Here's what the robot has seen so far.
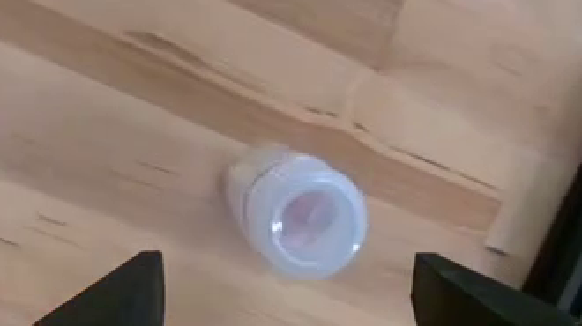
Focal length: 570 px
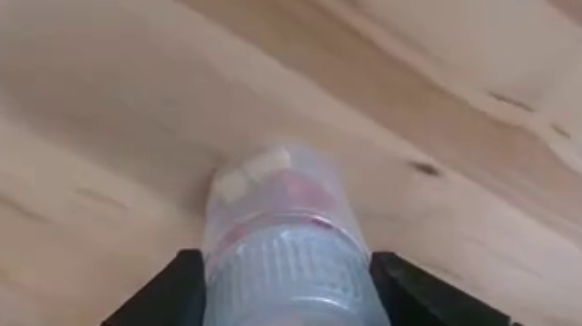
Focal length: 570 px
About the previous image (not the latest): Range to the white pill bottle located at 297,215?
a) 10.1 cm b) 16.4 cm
b
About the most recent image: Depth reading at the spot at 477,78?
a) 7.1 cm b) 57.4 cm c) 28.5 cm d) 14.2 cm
d
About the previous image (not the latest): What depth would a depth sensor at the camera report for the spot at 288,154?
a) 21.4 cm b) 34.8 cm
a
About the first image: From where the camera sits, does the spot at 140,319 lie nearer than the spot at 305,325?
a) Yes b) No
a
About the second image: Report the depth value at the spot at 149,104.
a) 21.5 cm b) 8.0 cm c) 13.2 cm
c
